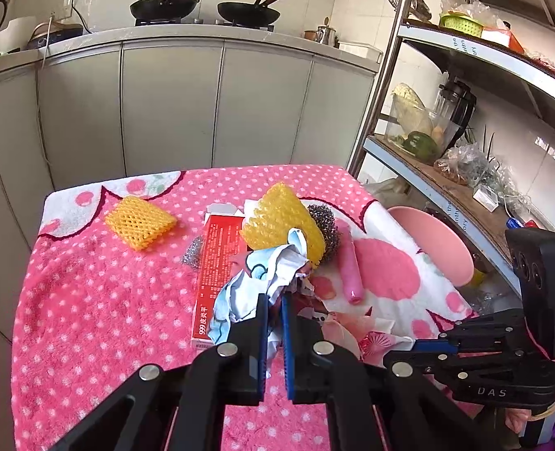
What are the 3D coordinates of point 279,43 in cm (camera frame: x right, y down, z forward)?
(1.0, -73.5, 83.4)

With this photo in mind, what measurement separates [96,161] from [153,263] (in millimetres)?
930

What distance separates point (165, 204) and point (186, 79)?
76.0 cm

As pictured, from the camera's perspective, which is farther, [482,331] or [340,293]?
[340,293]

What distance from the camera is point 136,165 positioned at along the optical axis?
94.6 centimetres

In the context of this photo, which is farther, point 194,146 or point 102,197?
point 194,146

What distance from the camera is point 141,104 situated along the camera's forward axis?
79.6cm

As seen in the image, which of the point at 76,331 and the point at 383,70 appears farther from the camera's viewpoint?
the point at 383,70

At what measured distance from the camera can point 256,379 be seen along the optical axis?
0.226 ft

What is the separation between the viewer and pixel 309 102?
107.8 centimetres

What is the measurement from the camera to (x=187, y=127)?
94.5 cm

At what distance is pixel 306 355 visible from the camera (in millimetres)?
80

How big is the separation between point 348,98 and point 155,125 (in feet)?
2.985

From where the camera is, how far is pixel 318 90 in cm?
104.7

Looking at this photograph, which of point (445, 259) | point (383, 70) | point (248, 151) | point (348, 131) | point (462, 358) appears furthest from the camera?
point (348, 131)

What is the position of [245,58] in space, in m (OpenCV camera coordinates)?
(-0.123, -0.664, 0.845)

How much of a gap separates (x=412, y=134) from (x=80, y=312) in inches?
31.35

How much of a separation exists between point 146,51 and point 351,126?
1.044m

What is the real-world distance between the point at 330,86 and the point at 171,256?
111.6 centimetres

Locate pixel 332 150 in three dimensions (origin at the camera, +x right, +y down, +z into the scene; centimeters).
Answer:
(29.9, -40.9, 131.2)

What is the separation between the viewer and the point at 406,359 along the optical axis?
15.2cm

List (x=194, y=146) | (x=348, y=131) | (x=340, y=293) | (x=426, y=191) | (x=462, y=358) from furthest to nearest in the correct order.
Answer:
(x=348, y=131) > (x=194, y=146) > (x=426, y=191) > (x=340, y=293) > (x=462, y=358)

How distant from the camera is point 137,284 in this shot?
0.701ft
